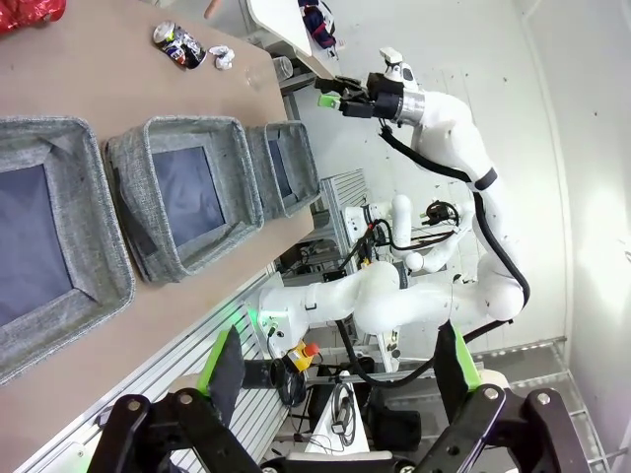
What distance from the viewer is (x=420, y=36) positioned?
3.068 m

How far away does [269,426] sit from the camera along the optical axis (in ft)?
3.082

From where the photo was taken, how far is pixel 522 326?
3546 mm

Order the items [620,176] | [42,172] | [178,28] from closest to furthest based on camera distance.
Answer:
[42,172], [178,28], [620,176]

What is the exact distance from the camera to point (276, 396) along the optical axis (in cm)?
102.4

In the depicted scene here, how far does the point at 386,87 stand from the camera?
0.656m

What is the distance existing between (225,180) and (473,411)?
0.667 metres

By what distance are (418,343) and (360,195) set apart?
6.813 feet

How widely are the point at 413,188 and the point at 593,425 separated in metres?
3.021

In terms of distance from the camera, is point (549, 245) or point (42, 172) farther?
point (549, 245)

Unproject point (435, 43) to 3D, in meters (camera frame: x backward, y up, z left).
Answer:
(-3.047, 1.962, -1.153)

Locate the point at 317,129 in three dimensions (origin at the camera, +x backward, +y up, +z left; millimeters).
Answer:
(-3700, 1198, 9)

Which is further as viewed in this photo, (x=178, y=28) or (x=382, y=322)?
(x=382, y=322)

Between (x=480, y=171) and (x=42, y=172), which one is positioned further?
(x=480, y=171)

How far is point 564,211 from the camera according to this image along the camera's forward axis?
3.015 metres

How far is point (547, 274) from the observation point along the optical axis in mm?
3259

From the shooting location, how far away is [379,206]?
2.096 m

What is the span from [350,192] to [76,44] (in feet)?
6.983

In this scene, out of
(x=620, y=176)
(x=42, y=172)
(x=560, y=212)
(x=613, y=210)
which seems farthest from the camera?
(x=560, y=212)

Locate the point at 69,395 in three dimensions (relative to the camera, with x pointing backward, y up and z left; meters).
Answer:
(-0.318, -0.179, 0.291)

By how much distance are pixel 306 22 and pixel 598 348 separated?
361.6 centimetres

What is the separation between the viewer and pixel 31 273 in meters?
0.304

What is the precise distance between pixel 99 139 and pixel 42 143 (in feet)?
0.363
